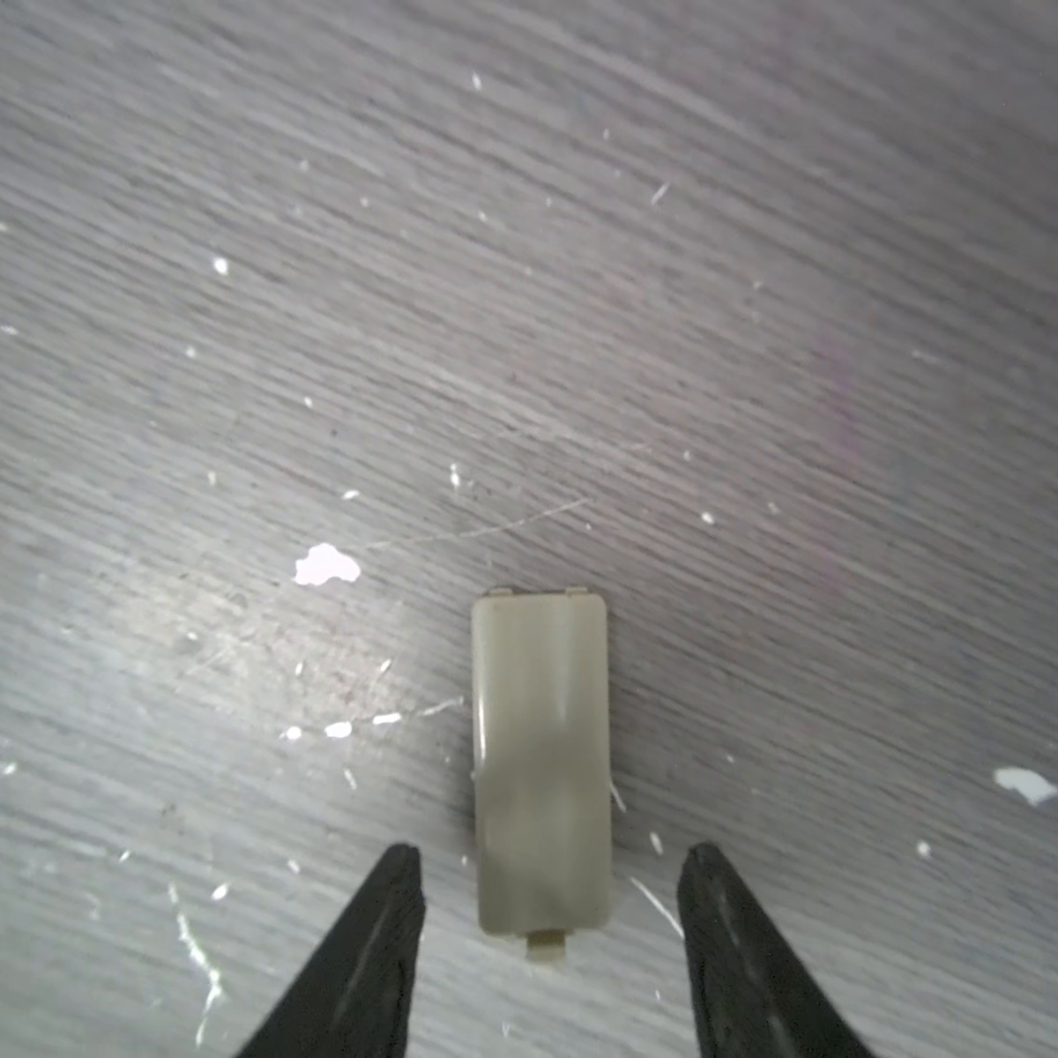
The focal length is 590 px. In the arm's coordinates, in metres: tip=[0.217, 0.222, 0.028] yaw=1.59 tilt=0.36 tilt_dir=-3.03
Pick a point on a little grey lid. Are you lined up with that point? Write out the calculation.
Little grey lid: at (542, 761)
Spot straight below the gripper: (551, 833)
Error right in the image ≈ -0.002 m
Error up in the image ≈ 0.012 m
Image right, in the arm's axes = (cos(yaw), sin(yaw)) = (cos(1.59), sin(1.59)) = (-0.019, 1.000)
Image up, in the arm's axes = (-sin(yaw), cos(yaw)) = (-1.000, -0.019)
Move = error right × image right + error up × image up = -0.002 × (-0.019, 1.000) + 0.012 × (-1.000, -0.019) = (-0.012, -0.002) m
Goal = tip + move = (0.217, 0.222) + (-0.012, -0.002) = (0.205, 0.220) m
Distance to move = √((-0.012)² + (-0.002)²) = 0.012 m
Lined up (within 0.02 m)? 0.012 < 0.02, so yes
